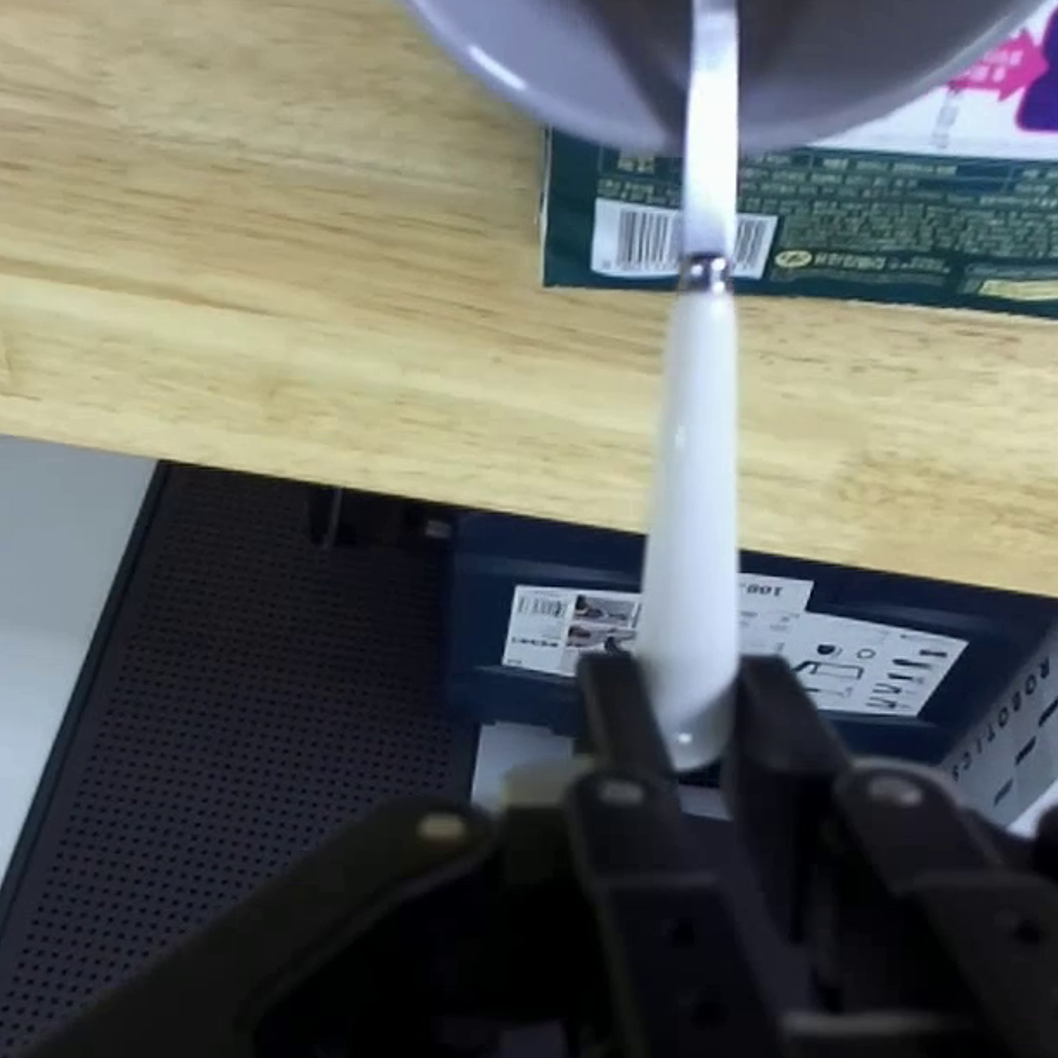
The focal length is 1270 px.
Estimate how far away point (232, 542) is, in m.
1.057
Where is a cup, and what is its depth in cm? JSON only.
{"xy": [568, 30], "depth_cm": 15.7}
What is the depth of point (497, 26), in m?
0.151
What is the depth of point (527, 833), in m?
0.129
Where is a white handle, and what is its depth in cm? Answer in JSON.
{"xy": [691, 593], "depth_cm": 16.0}
